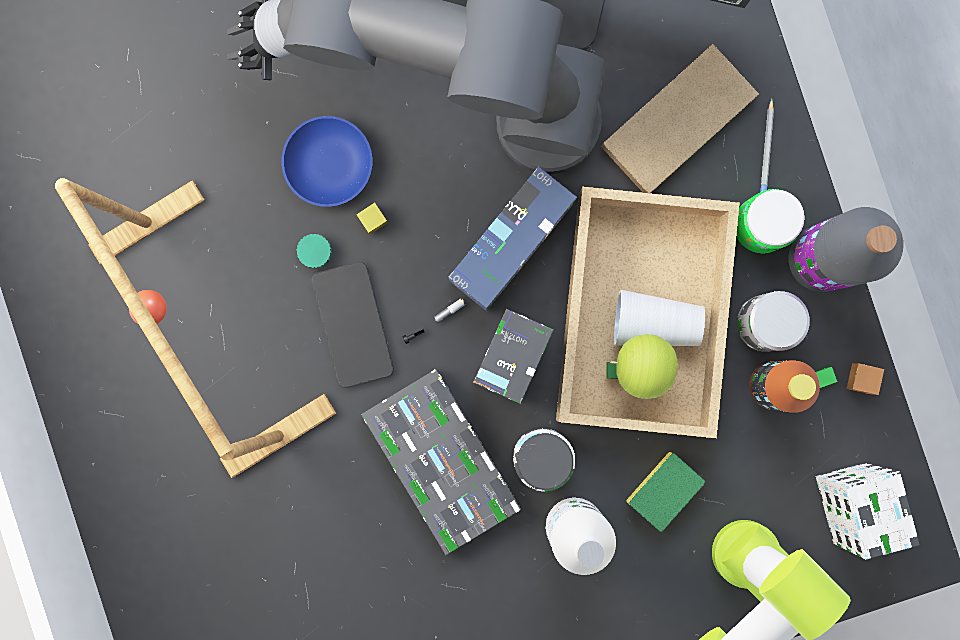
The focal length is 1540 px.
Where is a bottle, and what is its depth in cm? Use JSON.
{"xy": [580, 536], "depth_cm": 177.8}
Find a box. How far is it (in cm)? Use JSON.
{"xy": [441, 461], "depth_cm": 199.1}
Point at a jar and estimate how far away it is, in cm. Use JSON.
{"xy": [769, 221], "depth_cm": 192.7}
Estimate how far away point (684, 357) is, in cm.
202.4
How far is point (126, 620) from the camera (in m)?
2.017
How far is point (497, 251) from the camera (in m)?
1.940
